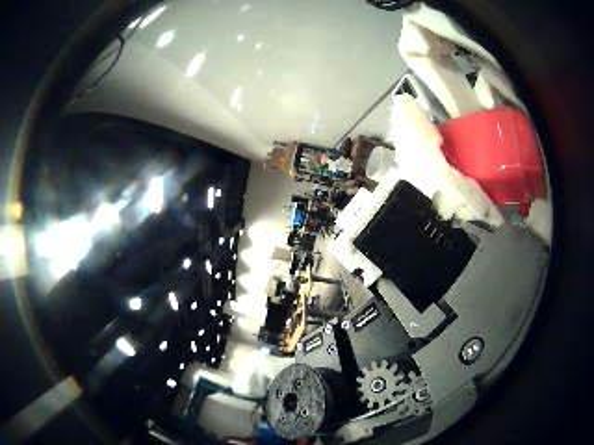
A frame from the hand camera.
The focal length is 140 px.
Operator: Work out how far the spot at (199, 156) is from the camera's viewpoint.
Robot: 3.14 metres
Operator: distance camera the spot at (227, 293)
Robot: 6.03 metres
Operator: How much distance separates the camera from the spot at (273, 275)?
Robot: 6.37 metres
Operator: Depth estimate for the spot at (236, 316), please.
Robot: 6.04 metres
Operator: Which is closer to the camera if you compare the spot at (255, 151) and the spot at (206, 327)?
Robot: the spot at (255, 151)
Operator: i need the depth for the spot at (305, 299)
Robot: 1.89 metres
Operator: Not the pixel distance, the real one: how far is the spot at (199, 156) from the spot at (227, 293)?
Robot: 6.15 metres
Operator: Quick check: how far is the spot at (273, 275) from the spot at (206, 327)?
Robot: 3.90 metres
